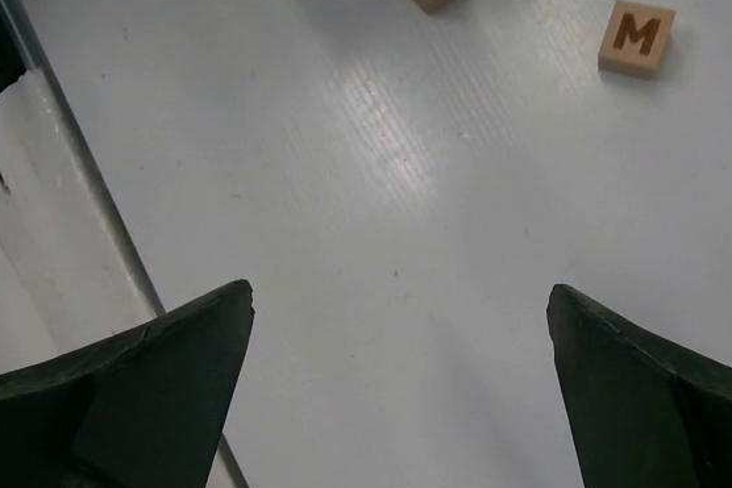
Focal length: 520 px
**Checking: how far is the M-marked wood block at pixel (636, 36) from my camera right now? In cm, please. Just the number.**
26.0

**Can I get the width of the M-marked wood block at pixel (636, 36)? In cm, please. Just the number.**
3.0

